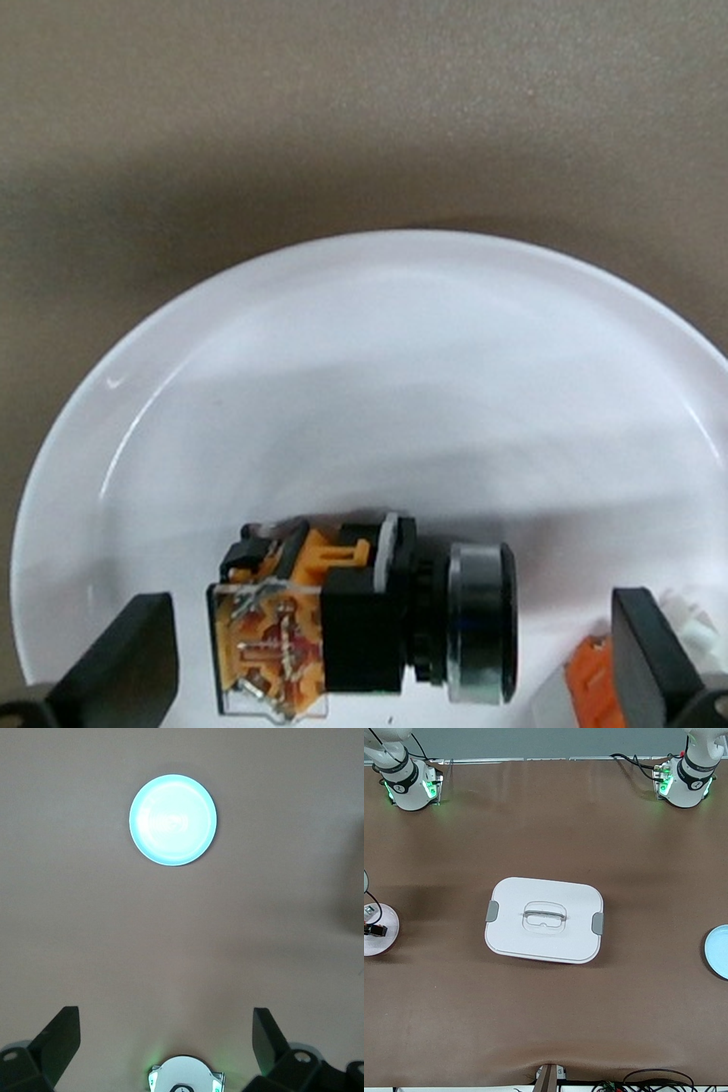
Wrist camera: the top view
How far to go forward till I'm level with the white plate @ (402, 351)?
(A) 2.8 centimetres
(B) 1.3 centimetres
B
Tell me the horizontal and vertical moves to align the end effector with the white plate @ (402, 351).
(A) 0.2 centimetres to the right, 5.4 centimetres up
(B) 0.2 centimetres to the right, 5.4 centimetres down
A
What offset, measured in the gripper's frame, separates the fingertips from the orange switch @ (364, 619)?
0.6 centimetres to the left, 0.1 centimetres down, 0.6 centimetres back.
